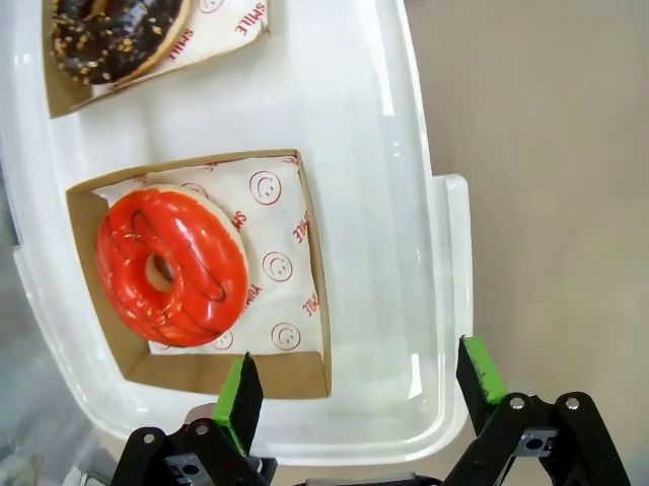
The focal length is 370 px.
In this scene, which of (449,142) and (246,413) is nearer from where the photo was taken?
(246,413)

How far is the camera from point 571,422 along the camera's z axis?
77mm

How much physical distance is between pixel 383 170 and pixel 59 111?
187 mm

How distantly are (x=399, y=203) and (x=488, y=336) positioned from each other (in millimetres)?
104

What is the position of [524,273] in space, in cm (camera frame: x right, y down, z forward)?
(11.8, 1.5, 19.4)

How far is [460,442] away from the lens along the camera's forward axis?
242mm

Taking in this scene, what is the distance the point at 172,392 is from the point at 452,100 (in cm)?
26.6

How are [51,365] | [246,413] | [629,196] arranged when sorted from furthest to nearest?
1. [51,365]
2. [629,196]
3. [246,413]

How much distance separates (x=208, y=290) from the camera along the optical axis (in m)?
0.18

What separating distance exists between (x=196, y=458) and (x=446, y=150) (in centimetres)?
17.3

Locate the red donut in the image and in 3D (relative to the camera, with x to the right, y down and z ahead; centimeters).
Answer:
(172, 265), at (-7.6, 0.9, 17.6)

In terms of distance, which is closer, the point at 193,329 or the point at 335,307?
the point at 193,329

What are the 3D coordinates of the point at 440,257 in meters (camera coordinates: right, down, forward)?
(0.056, 0.004, 0.171)

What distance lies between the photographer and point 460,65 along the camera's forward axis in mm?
163

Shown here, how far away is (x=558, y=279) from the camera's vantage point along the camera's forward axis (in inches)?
7.55

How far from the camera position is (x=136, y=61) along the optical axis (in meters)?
0.15

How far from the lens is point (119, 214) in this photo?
17.2 cm

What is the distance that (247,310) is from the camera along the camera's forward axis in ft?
0.70
